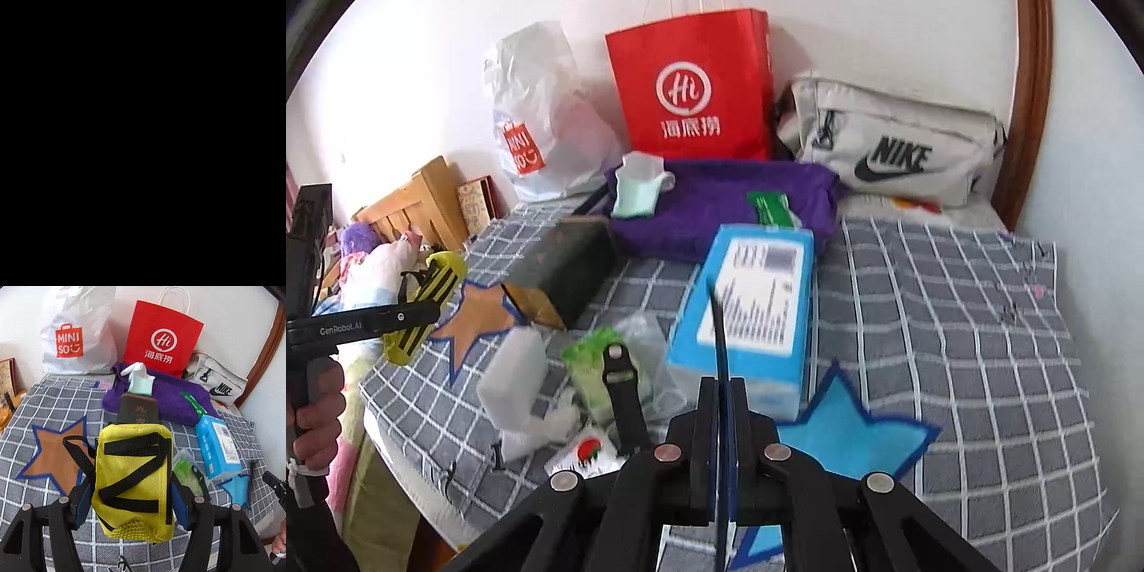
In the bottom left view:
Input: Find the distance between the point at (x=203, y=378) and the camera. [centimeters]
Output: The camera is 47.8cm from the point at (x=203, y=378).
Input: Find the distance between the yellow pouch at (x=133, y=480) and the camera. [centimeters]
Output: The camera is 9.6cm from the yellow pouch at (x=133, y=480).
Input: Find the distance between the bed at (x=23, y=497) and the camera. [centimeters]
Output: The camera is 13.5cm from the bed at (x=23, y=497).
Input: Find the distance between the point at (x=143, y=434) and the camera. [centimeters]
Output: The camera is 10.9cm from the point at (x=143, y=434).
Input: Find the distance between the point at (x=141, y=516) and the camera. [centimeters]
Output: The camera is 8.6cm from the point at (x=141, y=516).
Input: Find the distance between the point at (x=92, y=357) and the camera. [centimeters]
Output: The camera is 32.6cm from the point at (x=92, y=357).
